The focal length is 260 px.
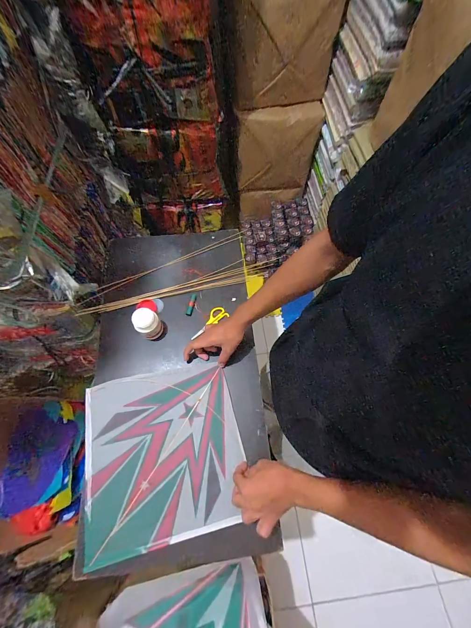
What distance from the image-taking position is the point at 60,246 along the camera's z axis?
75.9cm

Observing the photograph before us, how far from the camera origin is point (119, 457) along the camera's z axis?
22.15 inches

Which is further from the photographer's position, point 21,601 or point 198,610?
point 198,610

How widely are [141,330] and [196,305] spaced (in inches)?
6.70

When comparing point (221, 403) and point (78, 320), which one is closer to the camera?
point (221, 403)

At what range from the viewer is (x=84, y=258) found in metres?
0.855

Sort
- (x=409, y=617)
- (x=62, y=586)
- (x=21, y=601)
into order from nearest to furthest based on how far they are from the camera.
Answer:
(x=21, y=601) → (x=62, y=586) → (x=409, y=617)

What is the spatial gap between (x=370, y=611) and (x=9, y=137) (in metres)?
1.931

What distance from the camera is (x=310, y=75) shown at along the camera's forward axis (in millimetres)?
1031

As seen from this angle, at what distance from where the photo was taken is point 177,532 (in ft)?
1.681

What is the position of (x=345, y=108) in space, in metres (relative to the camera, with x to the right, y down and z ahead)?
(0.403, -0.751, 0.956)

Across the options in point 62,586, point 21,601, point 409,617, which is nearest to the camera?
point 21,601

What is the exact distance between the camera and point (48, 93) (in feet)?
2.640

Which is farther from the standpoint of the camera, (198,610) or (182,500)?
(198,610)

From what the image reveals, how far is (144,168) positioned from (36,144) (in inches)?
19.69

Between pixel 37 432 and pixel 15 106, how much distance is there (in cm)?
110.8

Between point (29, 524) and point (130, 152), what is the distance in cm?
147.5

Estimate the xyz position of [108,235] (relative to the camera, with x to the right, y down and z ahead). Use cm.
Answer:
(-52.3, -32.4, 107.4)

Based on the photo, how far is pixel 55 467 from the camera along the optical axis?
3.461 feet

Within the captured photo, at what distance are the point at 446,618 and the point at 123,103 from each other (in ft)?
7.440

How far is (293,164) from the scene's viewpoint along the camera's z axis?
1.311 metres

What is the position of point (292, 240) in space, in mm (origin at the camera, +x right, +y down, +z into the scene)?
(312, -399, 1426)

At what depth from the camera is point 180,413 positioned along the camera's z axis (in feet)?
1.977
